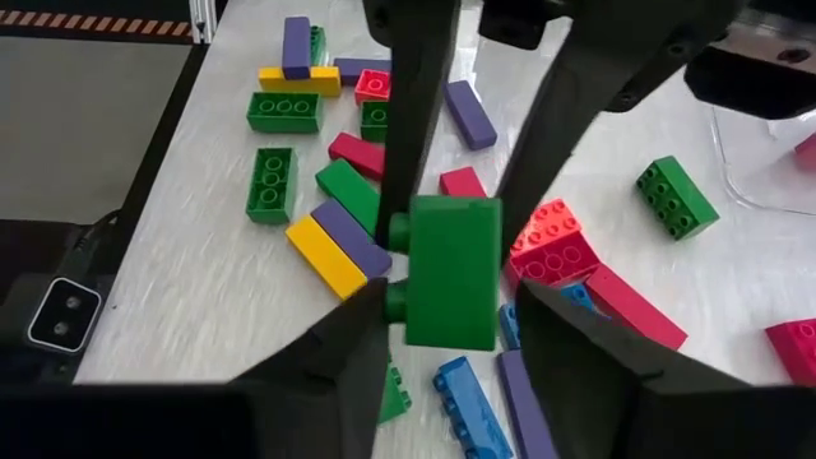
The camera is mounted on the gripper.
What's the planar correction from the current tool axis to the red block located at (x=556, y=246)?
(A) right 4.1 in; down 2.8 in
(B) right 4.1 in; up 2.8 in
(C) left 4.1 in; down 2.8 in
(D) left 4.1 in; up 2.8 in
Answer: (A)
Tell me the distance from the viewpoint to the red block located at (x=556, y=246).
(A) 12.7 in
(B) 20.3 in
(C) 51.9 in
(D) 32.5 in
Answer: (A)
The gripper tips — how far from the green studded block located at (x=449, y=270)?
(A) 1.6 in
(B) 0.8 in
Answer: (B)
